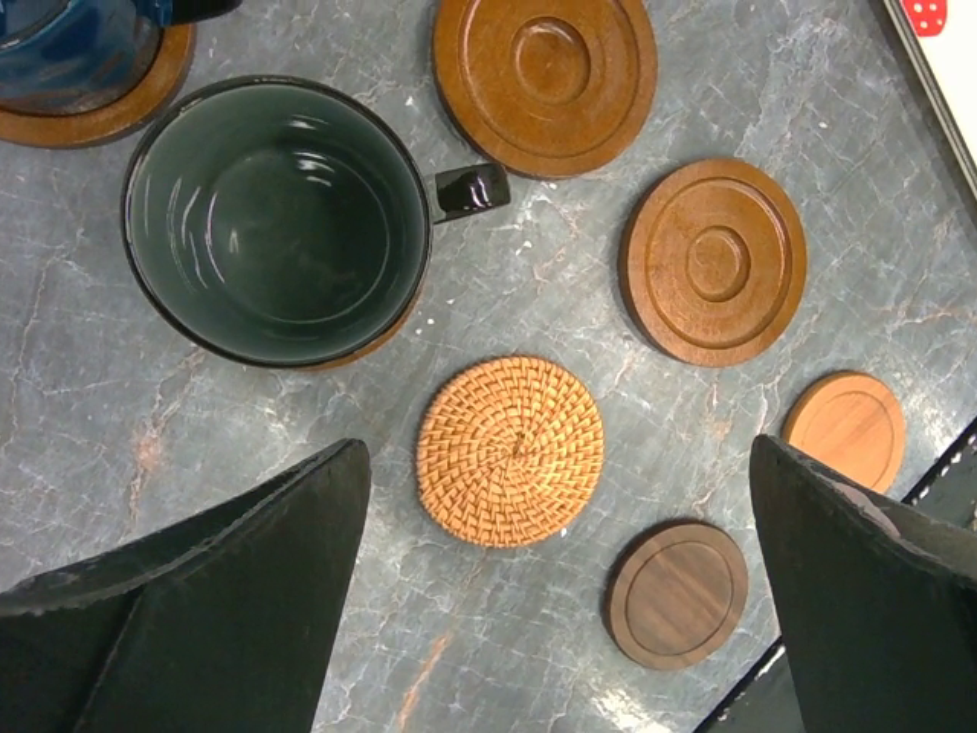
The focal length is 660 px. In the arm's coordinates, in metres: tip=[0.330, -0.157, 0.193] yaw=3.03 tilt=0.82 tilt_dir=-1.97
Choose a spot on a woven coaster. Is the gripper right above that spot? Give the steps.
Woven coaster: pixel (510, 449)
Where the gripper would land: (453, 369)
Offset right in the image ≈ 0.027 m
Offset up in the image ≈ -0.041 m
Image right, in the arm's axes = (cos(yaw), sin(yaw)) = (cos(3.03), sin(3.03)) = (-0.994, 0.111)
Image up, in the arm's axes = (-sin(yaw), cos(yaw)) = (-0.111, -0.994)
Move = offset right · image right + offset up · image up = 0.027 · (-0.994, 0.111) + (-0.041) · (-0.111, -0.994) = (-0.022, 0.044) m
New position = tip + move = (0.330, -0.157) + (-0.022, 0.044) = (0.308, -0.113) m
Length of the move = √((-0.022)² + 0.044²) = 0.049 m
Lined up (within 0.02 m)? 0.049 ≥ 0.02, so no
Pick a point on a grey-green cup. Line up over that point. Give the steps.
Grey-green cup: pixel (272, 220)
Where the gripper would land: (453, 369)
Offset right in the image ≈ -0.076 m
Offset up in the image ≈ 0.068 m
Image right, in the arm's axes = (cos(yaw), sin(yaw)) = (cos(3.03), sin(3.03)) = (-0.994, 0.111)
Image up, in the arm's axes = (-sin(yaw), cos(yaw)) = (-0.111, -0.994)
Move = offset right · image right + offset up · image up = -0.076 · (-0.994, 0.111) + 0.068 · (-0.111, -0.994) = (0.068, -0.076) m
New position = tip + move = (0.330, -0.157) + (0.068, -0.076) = (0.398, -0.233) m
Length of the move = √(0.068² + (-0.076)²) = 0.102 m
Lined up before the move (within 0.02 m)? 0.102 ≥ 0.02, so no
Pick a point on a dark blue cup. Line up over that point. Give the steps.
Dark blue cup: pixel (28, 48)
Where the gripper would land: (453, 369)
Offset right in the image ≈ -0.128 m
Offset up in the image ≈ 0.105 m
Image right, in the arm's axes = (cos(yaw), sin(yaw)) = (cos(3.03), sin(3.03)) = (-0.994, 0.111)
Image up, in the arm's axes = (-sin(yaw), cos(yaw)) = (-0.111, -0.994)
Move = offset right · image right + offset up · image up = -0.128 · (-0.994, 0.111) + 0.105 · (-0.111, -0.994) = (0.116, -0.119) m
New position = tip + move = (0.330, -0.157) + (0.116, -0.119) = (0.446, -0.276) m
Length of the move = √(0.116² + (-0.119)²) = 0.166 m
Lined up before the move (within 0.02 m)? 0.166 ≥ 0.02, so no
